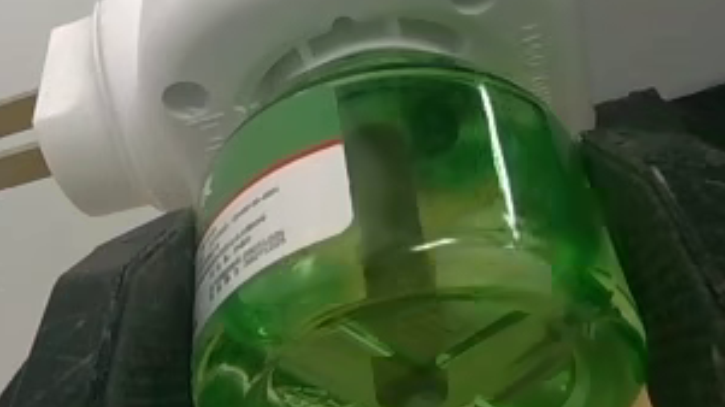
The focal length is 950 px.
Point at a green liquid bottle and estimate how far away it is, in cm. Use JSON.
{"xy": [420, 331], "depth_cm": 8.0}
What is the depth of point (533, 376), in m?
0.09
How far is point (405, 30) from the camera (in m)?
0.10
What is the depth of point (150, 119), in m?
0.10
